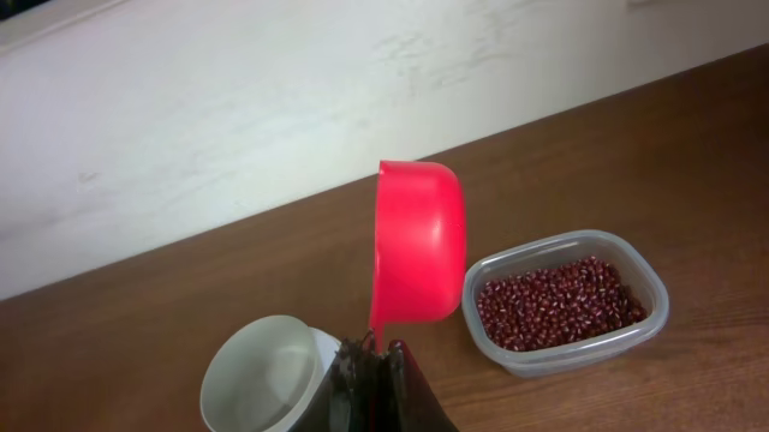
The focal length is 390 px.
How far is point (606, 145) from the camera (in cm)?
56.7
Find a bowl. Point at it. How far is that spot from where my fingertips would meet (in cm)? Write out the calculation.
Where the fingertips would meet: at (380, 358), depth ≈ 9.5 cm
Bowl: at (548, 252), depth ≈ 38.9 cm
Forward = object depth - fingertip depth = 38.9 - 9.5 = 29.4 cm
Right of the fingertips ≈ 16.8 cm
Down from the fingertips ≈ 0.2 cm
Straight-line distance = √(forward² + right² + down²) = √(29.4² + 16.8² + 0.2²) = 33.9 cm
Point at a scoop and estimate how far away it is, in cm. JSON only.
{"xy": [421, 251], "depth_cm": 9.3}
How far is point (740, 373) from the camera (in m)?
0.323
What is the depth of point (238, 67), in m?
0.555
